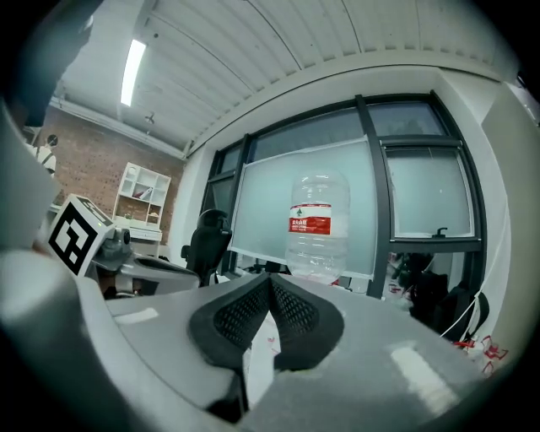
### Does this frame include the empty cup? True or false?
False.

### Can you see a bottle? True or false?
True.

